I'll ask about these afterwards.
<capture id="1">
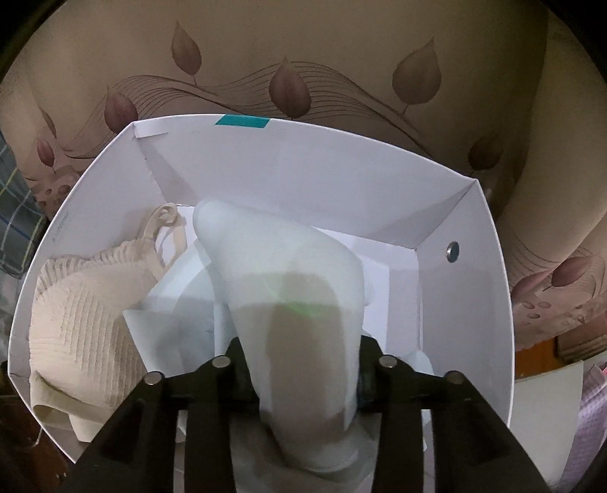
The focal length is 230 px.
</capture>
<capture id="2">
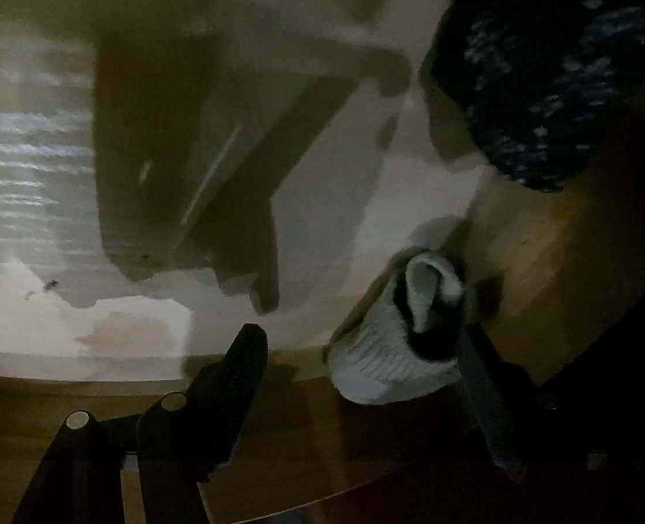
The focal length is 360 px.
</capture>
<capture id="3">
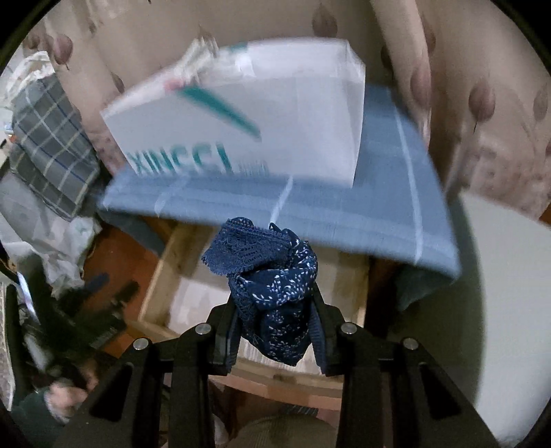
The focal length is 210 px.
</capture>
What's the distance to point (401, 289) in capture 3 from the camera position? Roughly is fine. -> 28cm
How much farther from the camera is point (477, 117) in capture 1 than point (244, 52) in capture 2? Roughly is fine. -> 12cm
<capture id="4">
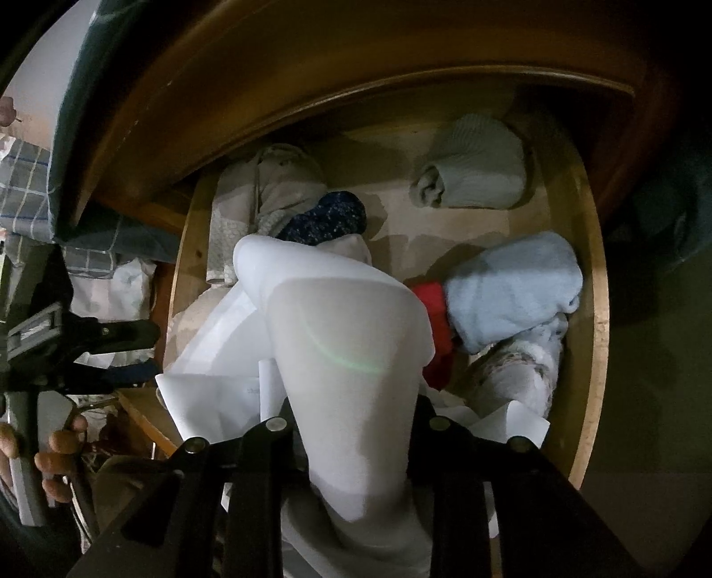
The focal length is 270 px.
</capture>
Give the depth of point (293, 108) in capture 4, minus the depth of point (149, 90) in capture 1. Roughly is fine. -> -11cm
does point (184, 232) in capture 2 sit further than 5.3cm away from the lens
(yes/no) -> yes
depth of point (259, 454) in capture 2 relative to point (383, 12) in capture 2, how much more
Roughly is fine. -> 8cm
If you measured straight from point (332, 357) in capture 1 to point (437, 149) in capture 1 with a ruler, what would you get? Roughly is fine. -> 31cm
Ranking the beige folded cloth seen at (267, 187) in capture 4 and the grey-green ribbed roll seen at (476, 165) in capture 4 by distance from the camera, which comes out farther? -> the beige folded cloth
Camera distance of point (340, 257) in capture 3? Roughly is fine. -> 40cm
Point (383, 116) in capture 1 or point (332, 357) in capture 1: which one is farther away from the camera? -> point (383, 116) in capture 1
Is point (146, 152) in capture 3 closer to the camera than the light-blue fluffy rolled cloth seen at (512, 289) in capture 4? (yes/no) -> no
